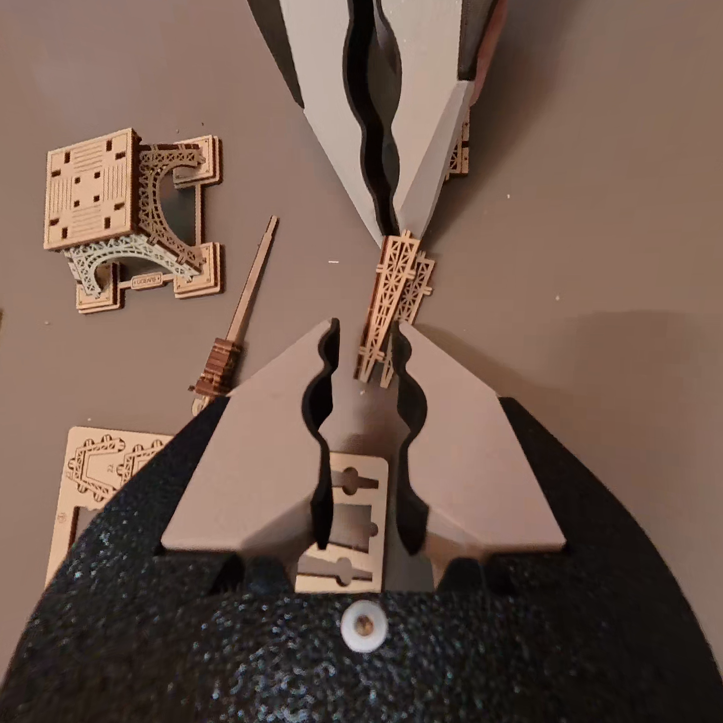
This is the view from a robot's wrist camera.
The point at x=77, y=272 is at a depth of 18.9 centimeters.
Of the two, the point at x=648, y=165 and the point at x=195, y=121, the farther is the point at x=195, y=121.
The point at x=19, y=617 is at a depth of 19.3 centimeters.
